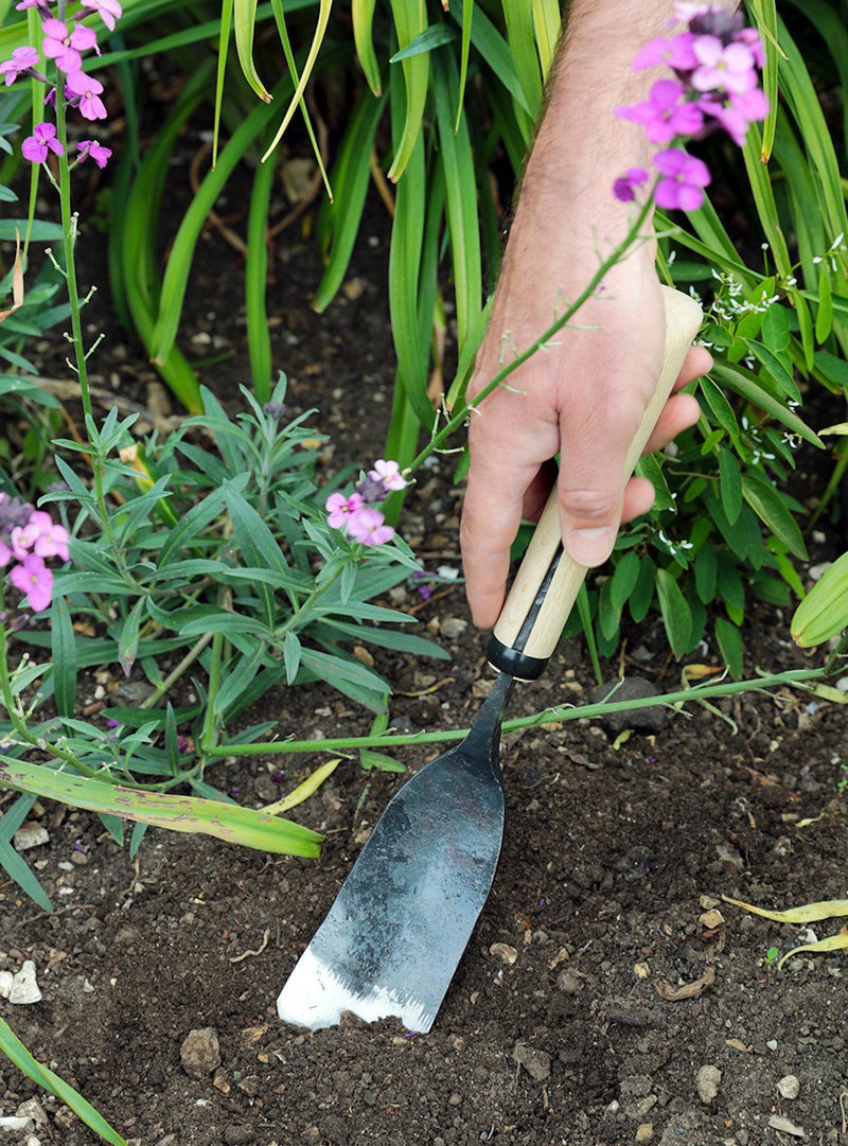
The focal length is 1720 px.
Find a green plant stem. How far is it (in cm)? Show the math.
Location: (524, 723)
Edges: (212, 755), (822, 677)
Size in the image = √((822 - 212)² + (755 - 677)²) = 615 px
Physical size ≈ 22.8 cm
Distance = focal length · physical size / size in the image = 1720 · 22.8 / 615 = 63.8 cm
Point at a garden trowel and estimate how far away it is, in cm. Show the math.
Location: (449, 804)
Edges: (335, 1021), (690, 299)
Size in the image = √((690 - 335)² + (1021 - 299)²) = 805 px
Physical size ≈ 30.5 cm
Distance = focal length · physical size / size in the image = 1720 · 30.5 / 805 = 65.2 cm
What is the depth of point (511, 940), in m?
0.67
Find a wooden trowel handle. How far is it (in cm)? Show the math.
Location: (546, 548)
Edges: (505, 672), (693, 300)
Size in the image = √((693 - 505)² + (672 - 300)²) = 417 px
Physical size ≈ 15.2 cm
Distance = focal length · physical size / size in the image = 1720 · 15.2 / 417 = 62.7 cm
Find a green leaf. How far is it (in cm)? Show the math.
Location: (349, 196)
Edges: (321, 313), (369, 98)
Size in the image = √((369 - 321)² + (313 - 98)²) = 220 px
Physical size ≈ 10.6 cm
Distance = focal length · physical size / size in the image = 1720 · 10.6 / 220 = 82.9 cm
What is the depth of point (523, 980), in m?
0.66
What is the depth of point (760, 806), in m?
0.71
